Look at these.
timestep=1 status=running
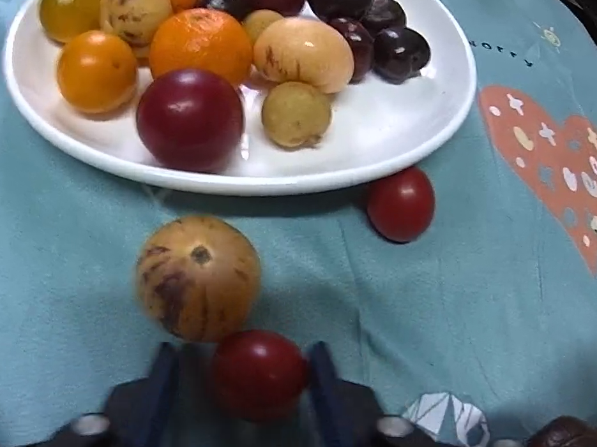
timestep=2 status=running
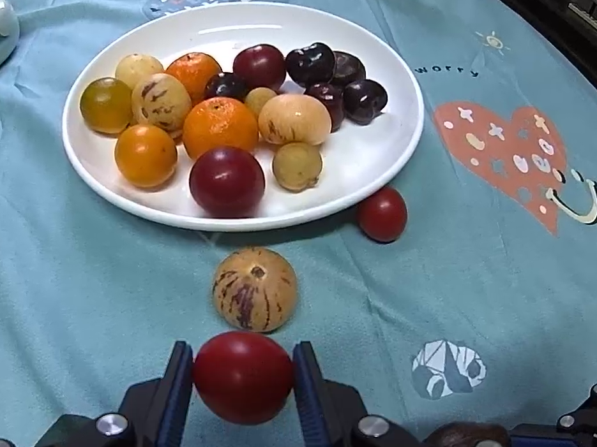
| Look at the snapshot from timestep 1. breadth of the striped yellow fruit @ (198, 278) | 39mm |
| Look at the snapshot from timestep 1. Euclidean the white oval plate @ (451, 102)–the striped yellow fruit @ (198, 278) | 143mm |
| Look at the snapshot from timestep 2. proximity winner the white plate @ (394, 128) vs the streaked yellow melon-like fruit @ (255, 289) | The streaked yellow melon-like fruit |
